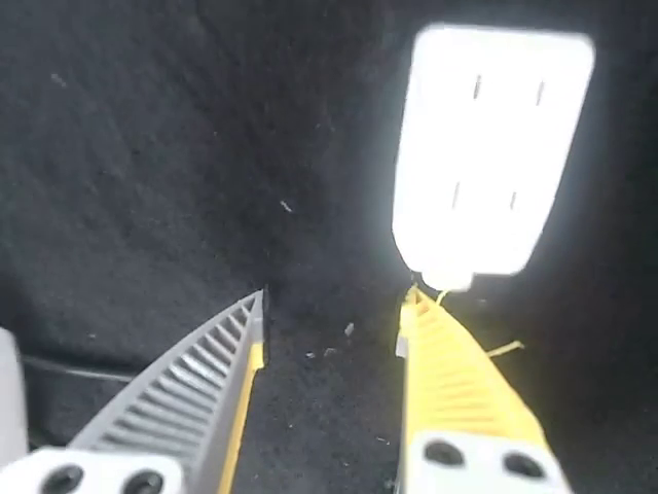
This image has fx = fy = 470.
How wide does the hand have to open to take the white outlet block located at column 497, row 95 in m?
Approx. 0.041 m
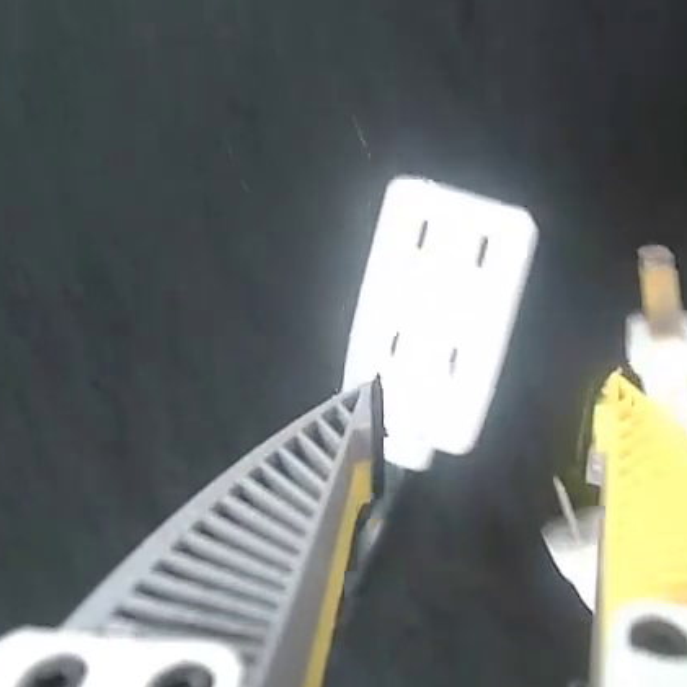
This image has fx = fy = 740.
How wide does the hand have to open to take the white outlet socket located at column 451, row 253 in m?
Approx. 0.032 m
